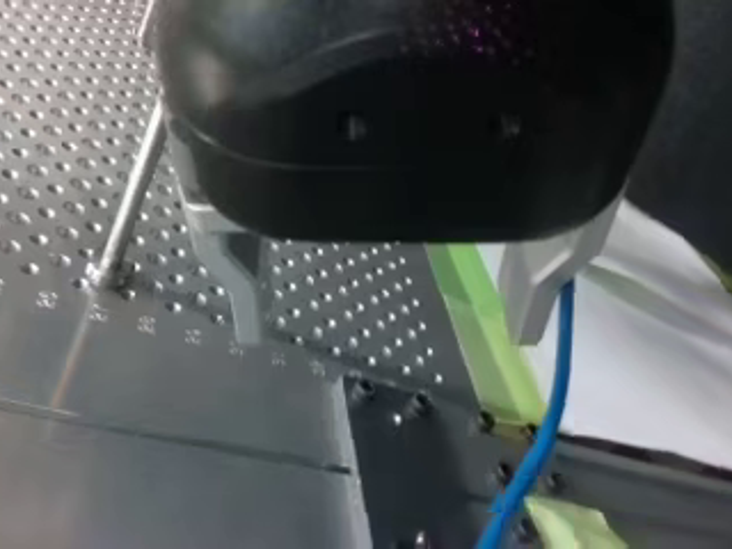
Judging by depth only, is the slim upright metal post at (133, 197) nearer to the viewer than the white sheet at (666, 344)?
yes
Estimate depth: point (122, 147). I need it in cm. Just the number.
37.8
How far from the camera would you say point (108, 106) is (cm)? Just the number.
40.2
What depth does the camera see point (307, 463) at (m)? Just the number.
0.274
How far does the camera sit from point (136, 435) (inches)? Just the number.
9.6
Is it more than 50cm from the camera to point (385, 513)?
no
